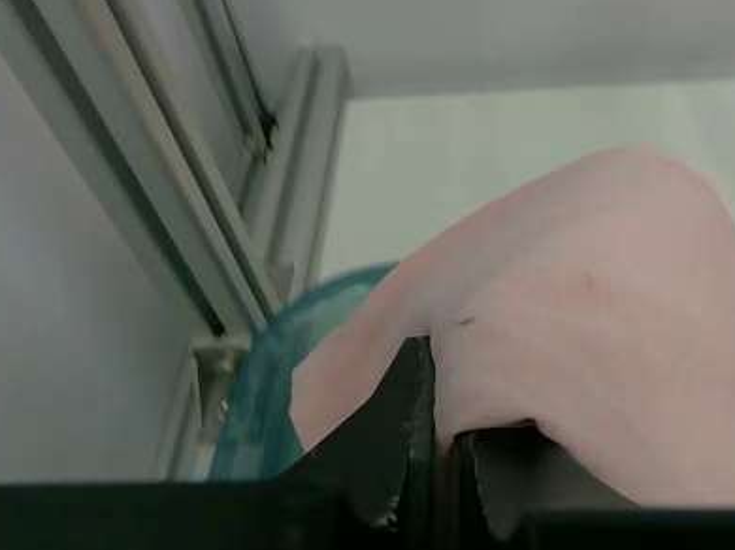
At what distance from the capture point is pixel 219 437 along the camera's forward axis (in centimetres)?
39.4

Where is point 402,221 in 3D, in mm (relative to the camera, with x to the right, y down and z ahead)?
(26, -40, 541)

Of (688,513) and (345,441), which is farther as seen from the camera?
(345,441)

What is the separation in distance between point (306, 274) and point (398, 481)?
0.416 metres

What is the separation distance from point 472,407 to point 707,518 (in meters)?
0.071

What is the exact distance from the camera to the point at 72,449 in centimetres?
34.7

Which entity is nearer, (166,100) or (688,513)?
(688,513)

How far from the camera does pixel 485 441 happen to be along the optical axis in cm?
9.2

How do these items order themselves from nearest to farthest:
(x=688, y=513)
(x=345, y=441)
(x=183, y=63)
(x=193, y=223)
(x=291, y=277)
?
(x=688, y=513)
(x=345, y=441)
(x=193, y=223)
(x=291, y=277)
(x=183, y=63)

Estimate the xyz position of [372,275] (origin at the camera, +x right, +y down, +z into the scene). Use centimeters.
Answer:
(0.3, 0.0, 40.5)

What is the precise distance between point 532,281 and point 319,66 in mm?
527

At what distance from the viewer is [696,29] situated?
571 millimetres

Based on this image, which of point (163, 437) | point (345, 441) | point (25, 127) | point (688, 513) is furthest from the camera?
point (163, 437)

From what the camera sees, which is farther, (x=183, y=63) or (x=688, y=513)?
(x=183, y=63)

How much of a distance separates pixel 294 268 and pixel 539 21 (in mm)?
294

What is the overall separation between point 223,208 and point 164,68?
0.248 feet

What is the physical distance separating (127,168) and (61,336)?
83 millimetres

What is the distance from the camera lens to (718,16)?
55.9cm

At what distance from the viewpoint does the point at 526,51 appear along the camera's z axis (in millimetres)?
606

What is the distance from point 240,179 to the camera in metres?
0.616

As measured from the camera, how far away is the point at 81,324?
1.150 ft

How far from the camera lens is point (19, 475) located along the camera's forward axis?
0.314 m

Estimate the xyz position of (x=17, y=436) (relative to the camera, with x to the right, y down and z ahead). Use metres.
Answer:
(-0.143, 0.066, 0.318)
